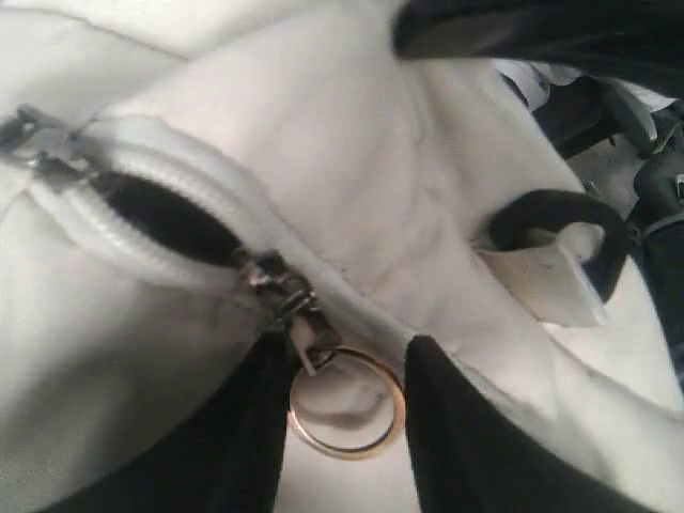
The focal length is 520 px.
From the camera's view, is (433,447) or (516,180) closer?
(433,447)

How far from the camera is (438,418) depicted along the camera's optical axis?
0.09 meters

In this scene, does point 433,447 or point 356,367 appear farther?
point 356,367

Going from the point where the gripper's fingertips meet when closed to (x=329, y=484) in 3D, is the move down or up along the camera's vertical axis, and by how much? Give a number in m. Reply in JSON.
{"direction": "down", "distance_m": 0.028}

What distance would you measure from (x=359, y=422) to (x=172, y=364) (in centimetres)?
4.6

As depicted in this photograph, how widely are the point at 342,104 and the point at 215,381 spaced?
7.2cm

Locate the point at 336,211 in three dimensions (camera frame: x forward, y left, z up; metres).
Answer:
(0.126, 0.001, 0.005)

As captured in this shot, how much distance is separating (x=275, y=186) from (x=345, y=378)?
4.9 centimetres

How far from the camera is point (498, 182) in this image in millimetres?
152

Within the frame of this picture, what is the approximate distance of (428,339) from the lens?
0.368 ft

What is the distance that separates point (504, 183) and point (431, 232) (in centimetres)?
3.1

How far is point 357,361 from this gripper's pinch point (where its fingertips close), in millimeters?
8

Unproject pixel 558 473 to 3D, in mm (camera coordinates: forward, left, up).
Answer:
(68, -28, -31)

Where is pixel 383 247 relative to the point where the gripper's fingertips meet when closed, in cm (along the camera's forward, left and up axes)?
(1.3, -0.9, 2.8)

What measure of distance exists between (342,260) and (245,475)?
0.208 feet

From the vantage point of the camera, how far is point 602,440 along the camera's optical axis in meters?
0.16

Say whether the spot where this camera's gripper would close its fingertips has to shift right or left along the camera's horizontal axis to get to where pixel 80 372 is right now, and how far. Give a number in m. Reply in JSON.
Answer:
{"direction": "left", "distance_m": 0.054}

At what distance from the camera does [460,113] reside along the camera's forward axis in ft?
0.48

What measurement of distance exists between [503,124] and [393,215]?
0.05 m

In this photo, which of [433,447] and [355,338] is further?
[355,338]

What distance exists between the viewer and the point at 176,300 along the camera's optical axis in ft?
0.38

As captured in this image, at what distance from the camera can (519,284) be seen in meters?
0.15

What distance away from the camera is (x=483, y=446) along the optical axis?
0.245ft

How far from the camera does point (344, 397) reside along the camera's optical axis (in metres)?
0.13

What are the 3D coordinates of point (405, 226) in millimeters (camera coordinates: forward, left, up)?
(136, -17, 2)
